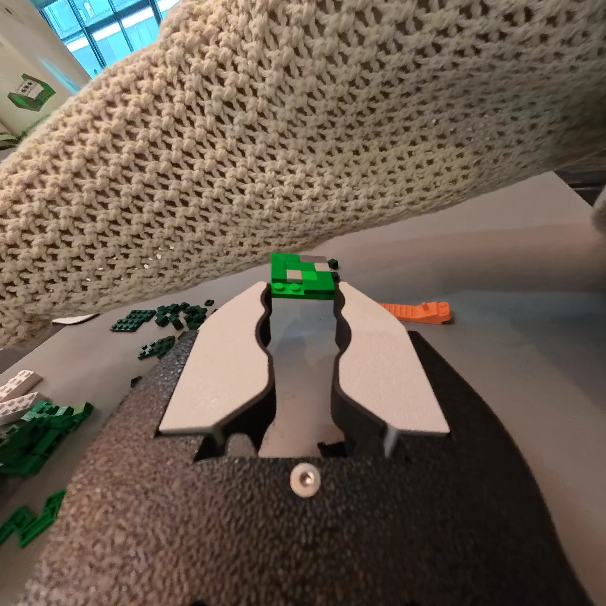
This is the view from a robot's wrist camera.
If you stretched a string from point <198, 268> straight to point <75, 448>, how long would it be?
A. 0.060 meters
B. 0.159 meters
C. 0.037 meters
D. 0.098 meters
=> B
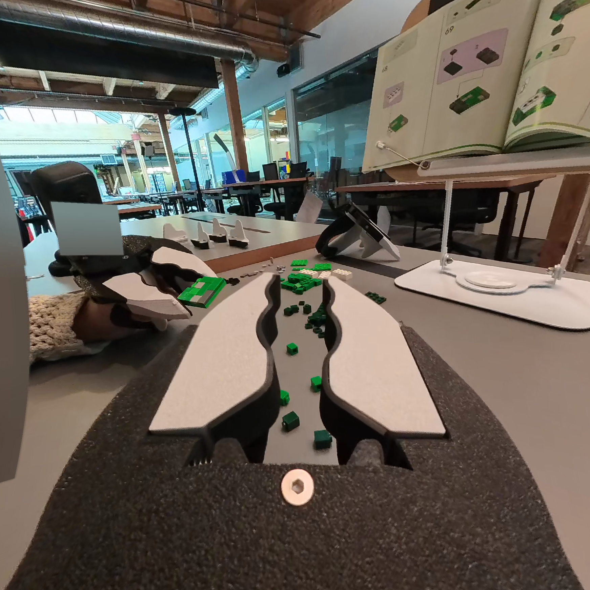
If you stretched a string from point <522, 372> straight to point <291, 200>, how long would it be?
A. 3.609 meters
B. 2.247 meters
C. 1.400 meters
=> A
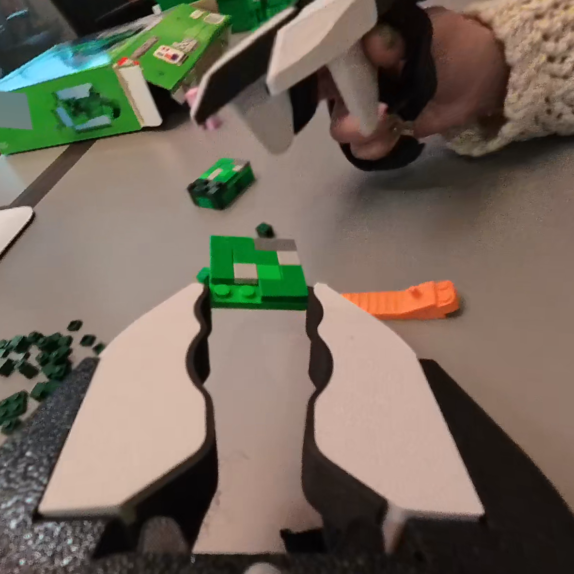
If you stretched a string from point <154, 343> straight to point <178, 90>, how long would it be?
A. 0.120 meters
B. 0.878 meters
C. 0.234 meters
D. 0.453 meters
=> D
